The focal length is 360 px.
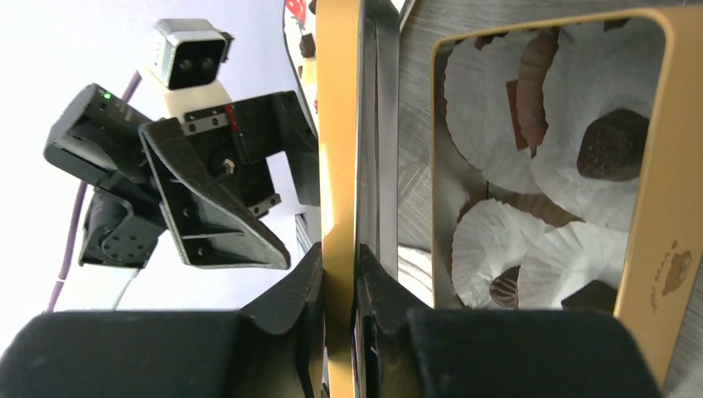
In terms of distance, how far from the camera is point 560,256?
187 millimetres

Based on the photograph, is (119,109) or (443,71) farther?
(119,109)

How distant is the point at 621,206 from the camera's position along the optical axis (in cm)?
15.9

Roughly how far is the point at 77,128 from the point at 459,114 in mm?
270

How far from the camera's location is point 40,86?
55.9 cm

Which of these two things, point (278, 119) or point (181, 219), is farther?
point (278, 119)

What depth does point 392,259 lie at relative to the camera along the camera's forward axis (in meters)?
0.195

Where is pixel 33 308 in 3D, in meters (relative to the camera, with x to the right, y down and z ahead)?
(-0.667, 0.222, 0.754)

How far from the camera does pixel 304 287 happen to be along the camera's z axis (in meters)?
0.092

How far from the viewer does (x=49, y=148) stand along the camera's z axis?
27.3cm

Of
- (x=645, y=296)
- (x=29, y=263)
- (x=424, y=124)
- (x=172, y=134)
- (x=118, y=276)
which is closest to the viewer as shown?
(x=645, y=296)

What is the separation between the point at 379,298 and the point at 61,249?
854 mm

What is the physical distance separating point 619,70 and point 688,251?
7.8cm

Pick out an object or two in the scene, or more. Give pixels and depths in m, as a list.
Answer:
- tin (667,167): 0.114 m
- lid (339,124): 0.093 m

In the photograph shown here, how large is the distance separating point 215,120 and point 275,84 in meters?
0.464

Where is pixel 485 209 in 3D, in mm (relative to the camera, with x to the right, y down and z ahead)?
(89, 4, 231)

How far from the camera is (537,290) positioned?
20.0 centimetres

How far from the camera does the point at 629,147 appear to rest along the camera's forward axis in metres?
0.145
